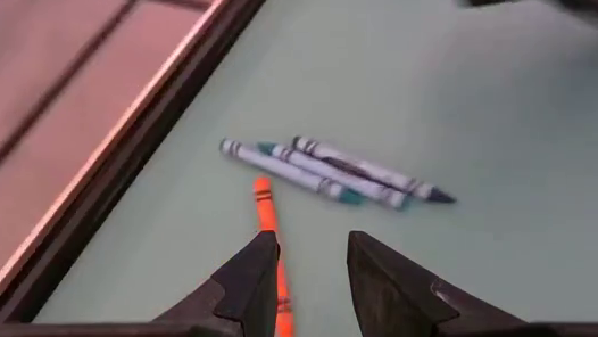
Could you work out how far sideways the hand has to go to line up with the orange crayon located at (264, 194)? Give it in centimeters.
Left 1.8 cm.
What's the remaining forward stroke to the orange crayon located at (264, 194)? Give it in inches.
Roughly 3.7 in.
